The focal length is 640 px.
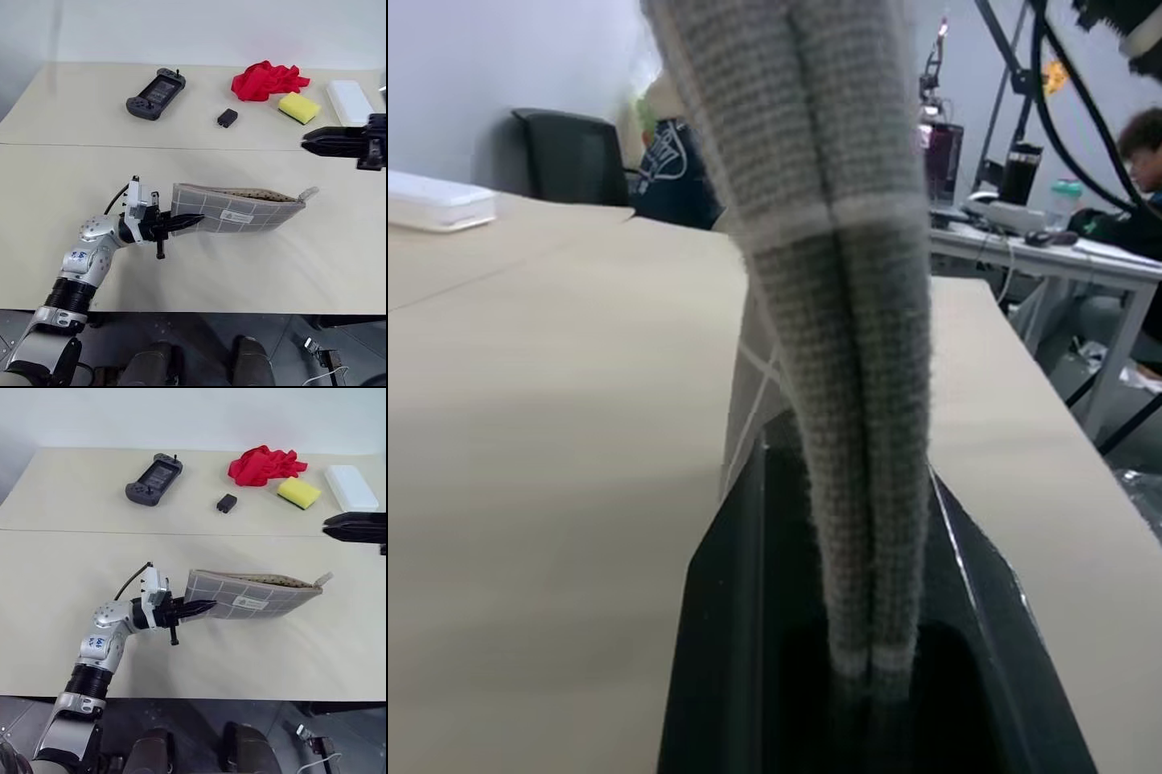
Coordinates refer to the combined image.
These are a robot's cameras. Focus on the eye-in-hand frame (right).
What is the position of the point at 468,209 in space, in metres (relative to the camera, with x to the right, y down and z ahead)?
(-0.287, -0.166, 0.590)

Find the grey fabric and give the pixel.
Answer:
[813,241]

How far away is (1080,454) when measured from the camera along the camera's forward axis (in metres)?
0.354

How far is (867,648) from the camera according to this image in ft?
0.193

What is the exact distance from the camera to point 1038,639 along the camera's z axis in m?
0.062

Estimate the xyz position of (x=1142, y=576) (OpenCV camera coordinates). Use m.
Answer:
(0.150, 0.078, 0.256)

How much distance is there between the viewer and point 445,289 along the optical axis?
421 mm

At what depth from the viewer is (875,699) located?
59 mm

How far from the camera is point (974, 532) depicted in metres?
0.071

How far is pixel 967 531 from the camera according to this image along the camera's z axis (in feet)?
0.232

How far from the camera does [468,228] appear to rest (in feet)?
2.000

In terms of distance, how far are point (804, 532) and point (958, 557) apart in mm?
16
